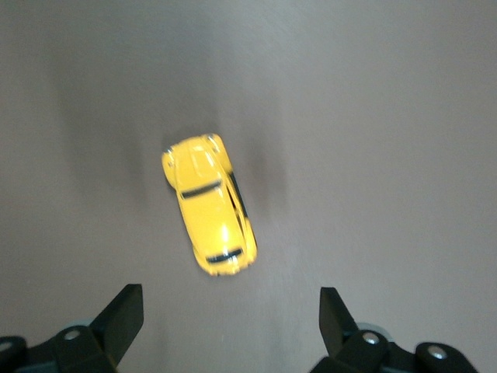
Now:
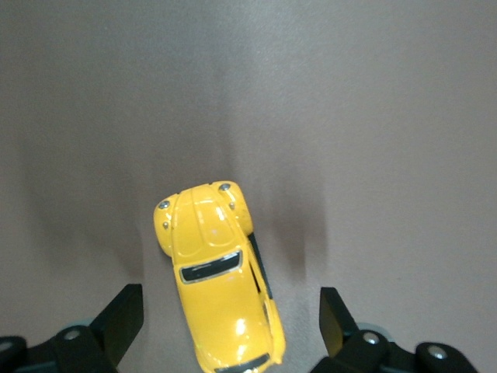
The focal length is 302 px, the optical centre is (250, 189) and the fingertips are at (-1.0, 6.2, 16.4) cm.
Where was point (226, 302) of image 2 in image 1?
[212, 211]
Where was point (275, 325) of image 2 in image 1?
[247, 232]
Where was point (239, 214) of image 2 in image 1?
[220, 157]
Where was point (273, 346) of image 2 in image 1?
[246, 245]
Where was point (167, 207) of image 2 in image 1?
[170, 152]
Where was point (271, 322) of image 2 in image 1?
[244, 228]
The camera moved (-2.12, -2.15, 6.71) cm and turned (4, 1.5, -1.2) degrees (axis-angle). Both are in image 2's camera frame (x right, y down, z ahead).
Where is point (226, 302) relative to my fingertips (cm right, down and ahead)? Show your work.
Same point in image 1: (212, 211)
Lens distortion: small
Without the rotation = (212, 211) rotated by (-4, -1.5, 1.2) degrees = (203, 232)
Shift in y = 232 - 302 = -70 px
Pixels from centre = 232 - 189 = 43 px
Depth = (focal length * move down - pixels from centre * move ahead) / shift = (302 * (-2.15) - 43 * 6.71) / (-70) = (-649.3 - 288.53) / (-70) = -937.83 / (-70) = 13.4 cm
Right of the camera = (x - centre x) * depth / focal length = (226 - 250) * 13.4 / 302 = -1.1 cm
Down from the camera = (y - centre y) * depth / focal length = (302 - 189) * 13.4 / 302 = 5.0 cm
Offset = (right, down, depth) - fingertips = (-1.1, 5.0, 13.4) - (-1.0, 6.2, 16.4) = (-0.1, -1.2, -3.0) cm
Between the fingers? maybe
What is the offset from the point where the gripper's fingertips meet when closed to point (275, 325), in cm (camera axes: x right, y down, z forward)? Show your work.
Same point in image 1: (247, 232)
Lens distortion: small
Without the rotation = (247, 232) rotated by (-4, -1.5, 1.2) degrees = (238, 254)
Shift in y = 254 - 325 = -71 px
Pixels from centre = 254 - 189 = 65 px
Depth = (focal length * move down - pixels from centre * move ahead) / shift = (302 * (-2.15) - 65 * 6.71) / (-71) = (-649.3 - 436.15) / (-71) = -1085.45 / (-71) = 15.3 cm
Right of the camera = (x - centre x) * depth / focal length = (275 - 250) * 15.3 / 302 = 1.3 cm
Down from the camera = (y - centre y) * depth / focal length = (325 - 189) * 15.3 / 302 = 6.9 cm
Offset = (right, down, depth) - fingertips = (1.3, 6.9, 15.3) - (-1.0, 6.2, 16.4) = (2.3, 0.7, -1.1) cm
Between the fingers? maybe
